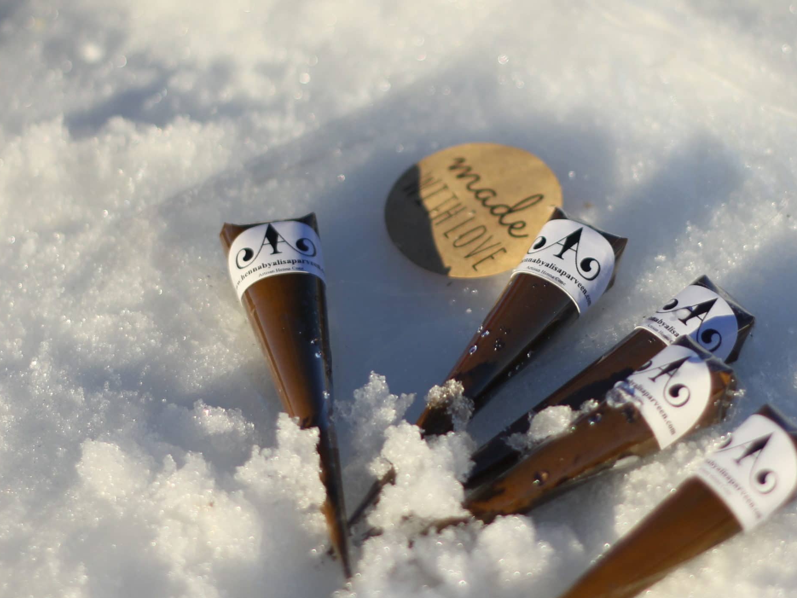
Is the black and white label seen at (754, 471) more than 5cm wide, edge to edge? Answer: no
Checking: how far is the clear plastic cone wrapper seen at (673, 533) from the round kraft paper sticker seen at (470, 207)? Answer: 15.3cm
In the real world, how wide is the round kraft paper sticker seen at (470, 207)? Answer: 4.4cm
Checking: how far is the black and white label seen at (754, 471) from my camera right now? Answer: 35.0cm
